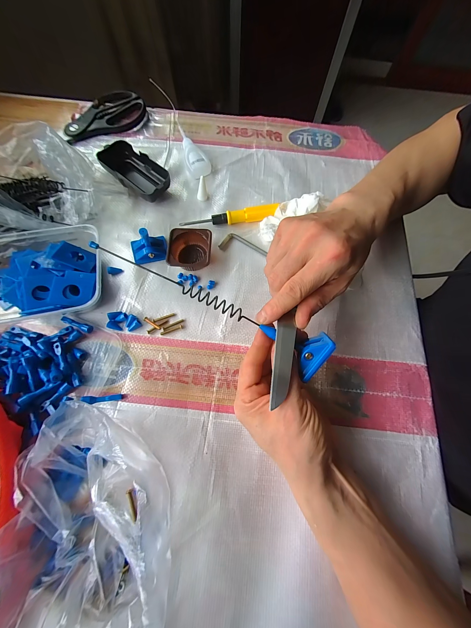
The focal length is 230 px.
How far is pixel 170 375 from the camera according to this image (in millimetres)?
255

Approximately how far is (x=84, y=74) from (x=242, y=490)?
159.3cm

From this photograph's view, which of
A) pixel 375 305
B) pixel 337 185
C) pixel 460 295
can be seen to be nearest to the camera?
pixel 460 295

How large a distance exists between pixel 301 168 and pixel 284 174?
0.032 meters

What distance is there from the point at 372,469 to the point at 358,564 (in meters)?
0.084

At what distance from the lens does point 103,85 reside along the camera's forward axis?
1.064 meters

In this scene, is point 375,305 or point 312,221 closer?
point 312,221

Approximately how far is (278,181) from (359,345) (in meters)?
0.267

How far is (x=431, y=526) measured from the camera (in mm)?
214

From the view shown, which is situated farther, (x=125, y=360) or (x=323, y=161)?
(x=323, y=161)

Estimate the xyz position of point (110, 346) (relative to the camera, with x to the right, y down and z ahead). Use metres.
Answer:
(-0.146, 0.038, 0.265)

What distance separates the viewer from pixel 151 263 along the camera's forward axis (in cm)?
29.9

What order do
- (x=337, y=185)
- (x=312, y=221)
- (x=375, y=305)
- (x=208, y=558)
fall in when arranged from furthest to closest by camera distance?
1. (x=337, y=185)
2. (x=375, y=305)
3. (x=208, y=558)
4. (x=312, y=221)

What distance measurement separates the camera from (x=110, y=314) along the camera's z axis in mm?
271

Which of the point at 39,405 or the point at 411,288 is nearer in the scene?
the point at 39,405

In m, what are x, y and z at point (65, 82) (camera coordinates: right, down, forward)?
(-0.754, -1.025, 1.004)

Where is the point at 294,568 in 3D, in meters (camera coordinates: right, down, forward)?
(0.053, 0.229, 0.204)

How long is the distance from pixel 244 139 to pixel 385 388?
16.56 inches

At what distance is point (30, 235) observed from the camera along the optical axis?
27.0 centimetres

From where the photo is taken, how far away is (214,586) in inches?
7.88

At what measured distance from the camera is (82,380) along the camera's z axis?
0.831 ft

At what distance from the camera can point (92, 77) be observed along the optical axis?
101.6cm

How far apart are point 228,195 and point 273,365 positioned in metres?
0.265
